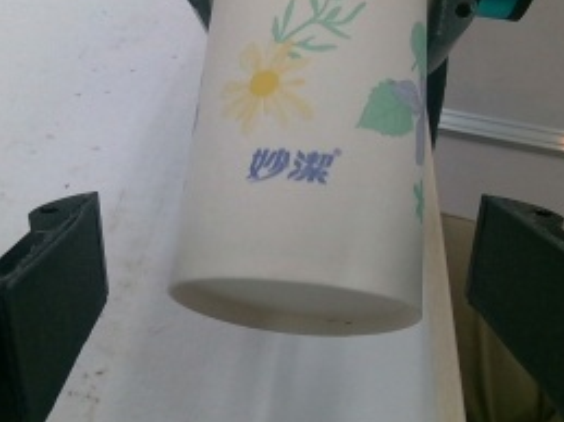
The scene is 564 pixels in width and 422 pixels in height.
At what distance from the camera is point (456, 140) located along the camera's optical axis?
1303 millimetres

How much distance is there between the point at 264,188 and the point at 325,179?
11 mm

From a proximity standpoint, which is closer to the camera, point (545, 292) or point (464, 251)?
point (545, 292)

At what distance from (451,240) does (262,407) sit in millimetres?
222

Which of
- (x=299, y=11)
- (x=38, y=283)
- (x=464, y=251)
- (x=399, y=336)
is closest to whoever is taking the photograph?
(x=38, y=283)

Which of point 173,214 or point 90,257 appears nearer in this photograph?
point 90,257

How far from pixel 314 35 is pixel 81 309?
0.071 meters

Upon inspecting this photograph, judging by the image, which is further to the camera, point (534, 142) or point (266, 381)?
point (534, 142)

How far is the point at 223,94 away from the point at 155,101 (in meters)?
0.232

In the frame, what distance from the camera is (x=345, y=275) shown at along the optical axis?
0.082 m

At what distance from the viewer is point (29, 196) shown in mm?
254

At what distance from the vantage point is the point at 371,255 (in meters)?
0.085

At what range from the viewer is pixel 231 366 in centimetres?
20.6

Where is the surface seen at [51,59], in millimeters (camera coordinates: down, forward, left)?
(-111, 332, 169)

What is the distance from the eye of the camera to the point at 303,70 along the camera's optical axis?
0.301ft

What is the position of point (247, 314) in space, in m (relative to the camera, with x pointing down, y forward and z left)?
(0.022, 0.101, 0.008)

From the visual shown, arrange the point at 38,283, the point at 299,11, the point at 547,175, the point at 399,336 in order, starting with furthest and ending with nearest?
the point at 547,175 > the point at 399,336 > the point at 299,11 > the point at 38,283

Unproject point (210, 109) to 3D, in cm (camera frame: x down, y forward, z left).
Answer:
(-2.1, 9.8, 1.5)

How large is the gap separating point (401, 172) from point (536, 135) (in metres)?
1.426

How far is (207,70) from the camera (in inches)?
4.09

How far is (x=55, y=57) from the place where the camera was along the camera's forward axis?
33.4 centimetres

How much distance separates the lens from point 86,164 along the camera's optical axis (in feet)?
0.892

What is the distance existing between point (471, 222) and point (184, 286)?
336 millimetres
